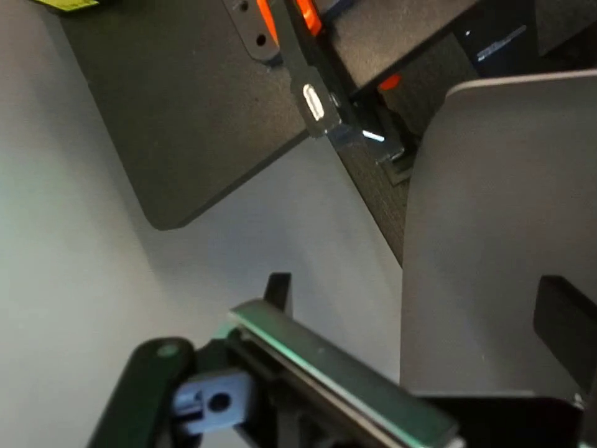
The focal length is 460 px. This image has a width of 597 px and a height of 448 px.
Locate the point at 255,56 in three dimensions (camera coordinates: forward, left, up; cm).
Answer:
(29.2, 2.7, 10.6)

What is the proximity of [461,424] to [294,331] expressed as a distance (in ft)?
0.137

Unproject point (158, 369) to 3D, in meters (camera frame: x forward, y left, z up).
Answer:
(0.096, 0.029, -0.030)

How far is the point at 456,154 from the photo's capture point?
0.279m

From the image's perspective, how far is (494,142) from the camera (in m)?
0.267

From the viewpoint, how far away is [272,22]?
275mm

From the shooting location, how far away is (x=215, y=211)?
649 mm

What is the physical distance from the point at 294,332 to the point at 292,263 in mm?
653

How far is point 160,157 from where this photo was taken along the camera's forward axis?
1.161 feet

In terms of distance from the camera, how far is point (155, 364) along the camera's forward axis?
3.85 inches

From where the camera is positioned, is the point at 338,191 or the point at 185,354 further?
the point at 338,191

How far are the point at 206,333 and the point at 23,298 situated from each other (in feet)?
0.631

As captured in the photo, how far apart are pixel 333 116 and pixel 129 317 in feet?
1.069

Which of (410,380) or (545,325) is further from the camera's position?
(410,380)

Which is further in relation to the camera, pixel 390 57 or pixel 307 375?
pixel 390 57

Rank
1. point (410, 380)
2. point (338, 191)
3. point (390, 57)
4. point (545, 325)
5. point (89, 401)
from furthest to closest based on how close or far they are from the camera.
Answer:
1. point (338, 191)
2. point (89, 401)
3. point (410, 380)
4. point (390, 57)
5. point (545, 325)

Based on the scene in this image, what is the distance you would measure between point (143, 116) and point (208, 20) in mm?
90

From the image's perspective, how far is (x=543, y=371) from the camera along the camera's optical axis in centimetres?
26.8

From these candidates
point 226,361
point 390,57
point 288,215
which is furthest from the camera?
point 288,215

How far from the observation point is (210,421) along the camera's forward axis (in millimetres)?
111

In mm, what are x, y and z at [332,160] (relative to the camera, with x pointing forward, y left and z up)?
(1169, -88, 162)

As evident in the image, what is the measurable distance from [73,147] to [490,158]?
1.416ft

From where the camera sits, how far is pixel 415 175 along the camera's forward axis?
30.8 centimetres
